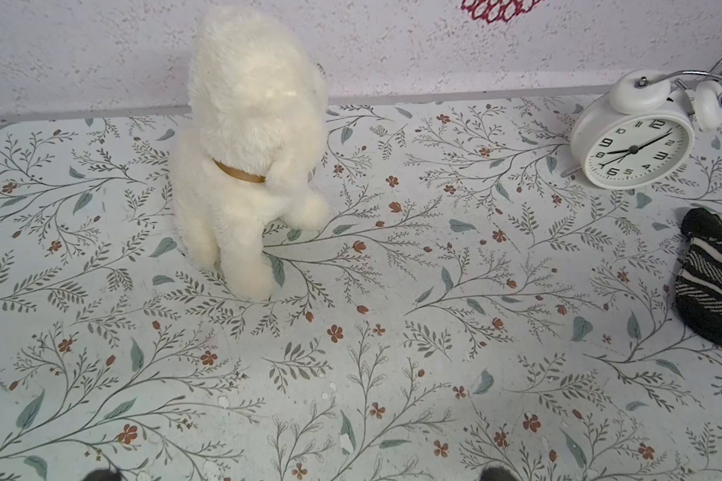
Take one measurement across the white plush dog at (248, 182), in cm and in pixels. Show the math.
Physical size: about 23.4 cm
Edges: (247, 8), (249, 299)
Apparent size = sqrt((249 - 247)^2 + (299 - 8)^2) = 291 px
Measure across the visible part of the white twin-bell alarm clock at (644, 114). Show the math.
Physical size: about 11.6 cm
Edges: (616, 82), (684, 159)
Apparent size = sqrt((684 - 616)^2 + (159 - 82)^2) = 103 px
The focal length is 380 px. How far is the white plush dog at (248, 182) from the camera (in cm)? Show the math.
Distance = focal length * physical size / apparent size = 380 * 23.4 / 291 = 30.6 cm
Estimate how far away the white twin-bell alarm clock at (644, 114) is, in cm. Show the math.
Distance = focal length * physical size / apparent size = 380 * 11.6 / 103 = 42.8 cm
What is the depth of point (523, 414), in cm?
36.0
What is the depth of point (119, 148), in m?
0.485
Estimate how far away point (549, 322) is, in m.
0.407
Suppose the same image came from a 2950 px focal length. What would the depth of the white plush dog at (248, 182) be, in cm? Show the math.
Distance = focal length * physical size / apparent size = 2950 * 23.4 / 291 = 237.2 cm
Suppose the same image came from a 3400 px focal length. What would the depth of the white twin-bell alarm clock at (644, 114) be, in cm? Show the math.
Distance = focal length * physical size / apparent size = 3400 * 11.6 / 103 = 382.9 cm
